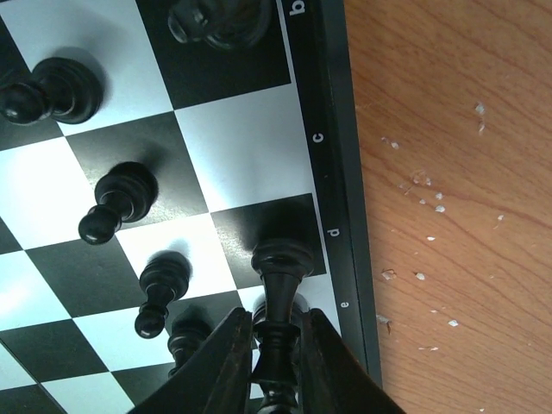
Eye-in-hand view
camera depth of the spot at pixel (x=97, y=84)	8.4 cm
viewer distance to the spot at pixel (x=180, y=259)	11.1 cm
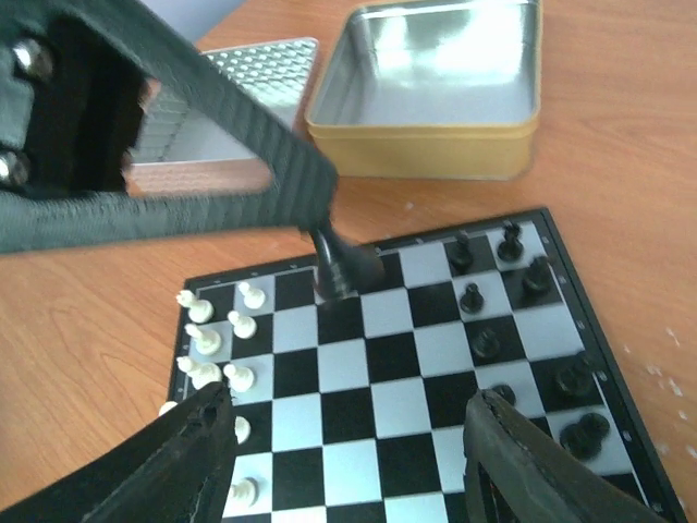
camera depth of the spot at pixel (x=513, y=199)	33.3 cm
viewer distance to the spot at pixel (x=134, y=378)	32.3 cm
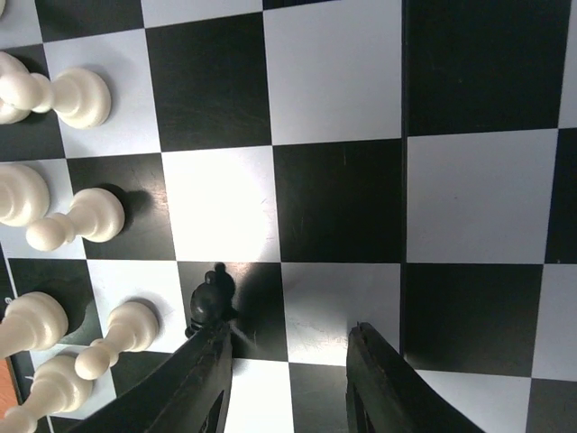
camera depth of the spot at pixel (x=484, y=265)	8.6 cm
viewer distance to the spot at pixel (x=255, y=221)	9.6 cm
